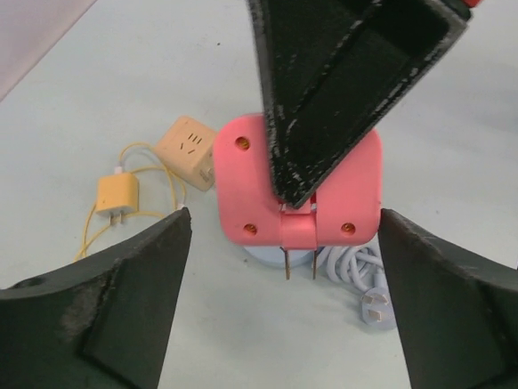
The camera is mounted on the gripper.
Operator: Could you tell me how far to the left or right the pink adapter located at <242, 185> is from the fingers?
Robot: 1.6 cm to the left
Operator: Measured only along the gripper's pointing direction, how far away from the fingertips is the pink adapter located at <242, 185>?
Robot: 0.5 cm
